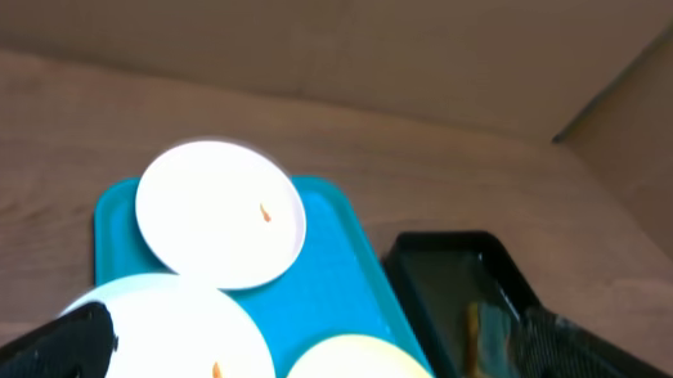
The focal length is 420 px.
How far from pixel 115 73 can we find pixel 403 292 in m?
0.482

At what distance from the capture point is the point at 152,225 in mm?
403

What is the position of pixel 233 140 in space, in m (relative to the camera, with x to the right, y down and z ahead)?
(-0.143, -0.067, 0.570)

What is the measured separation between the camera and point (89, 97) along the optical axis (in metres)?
0.512

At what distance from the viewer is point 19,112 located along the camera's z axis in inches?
17.81

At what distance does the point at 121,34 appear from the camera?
0.539 metres

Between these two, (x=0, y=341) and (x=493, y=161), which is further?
(x=493, y=161)

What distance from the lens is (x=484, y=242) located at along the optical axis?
1.999 ft

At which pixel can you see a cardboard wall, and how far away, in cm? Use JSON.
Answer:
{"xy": [286, 21], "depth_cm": 59.6}

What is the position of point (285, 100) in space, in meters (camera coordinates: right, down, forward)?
(-0.086, -0.147, 0.688)

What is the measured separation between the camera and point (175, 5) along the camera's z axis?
1.743 ft

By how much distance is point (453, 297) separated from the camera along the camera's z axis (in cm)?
54.4

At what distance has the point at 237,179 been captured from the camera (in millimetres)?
492

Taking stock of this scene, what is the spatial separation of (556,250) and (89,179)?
711 mm

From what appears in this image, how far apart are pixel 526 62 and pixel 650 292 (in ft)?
1.522

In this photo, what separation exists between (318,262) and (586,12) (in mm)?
663

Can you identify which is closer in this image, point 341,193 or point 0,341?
point 0,341
